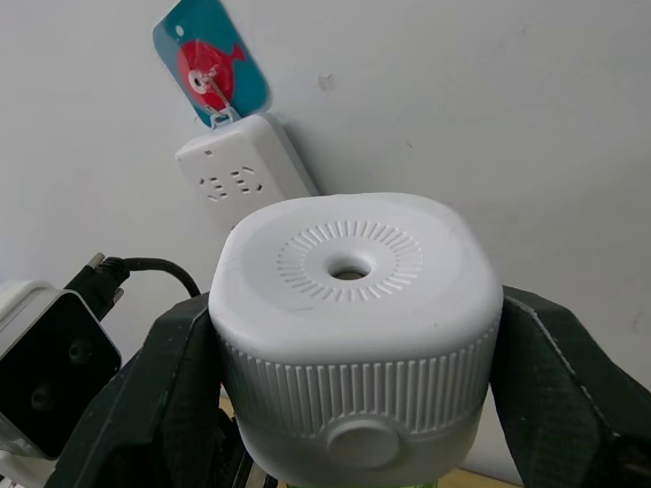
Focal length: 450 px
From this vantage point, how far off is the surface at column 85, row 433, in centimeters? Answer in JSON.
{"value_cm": 5.9}
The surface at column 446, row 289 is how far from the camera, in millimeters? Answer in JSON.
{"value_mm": 80}
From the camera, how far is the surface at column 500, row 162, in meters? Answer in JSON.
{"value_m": 0.253}
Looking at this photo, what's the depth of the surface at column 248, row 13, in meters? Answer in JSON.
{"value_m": 0.268}
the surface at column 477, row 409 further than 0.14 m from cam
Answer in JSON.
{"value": false}
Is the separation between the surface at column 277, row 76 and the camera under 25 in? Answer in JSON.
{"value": true}
